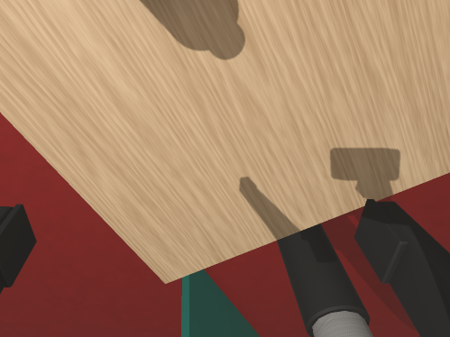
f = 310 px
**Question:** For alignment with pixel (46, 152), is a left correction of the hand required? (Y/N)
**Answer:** Y

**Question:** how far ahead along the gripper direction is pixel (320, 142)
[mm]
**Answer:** 202 millimetres

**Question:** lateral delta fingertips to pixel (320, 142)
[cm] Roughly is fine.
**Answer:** 13 centimetres right

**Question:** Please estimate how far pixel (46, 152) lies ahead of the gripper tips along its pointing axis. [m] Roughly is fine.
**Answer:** 0.20 metres

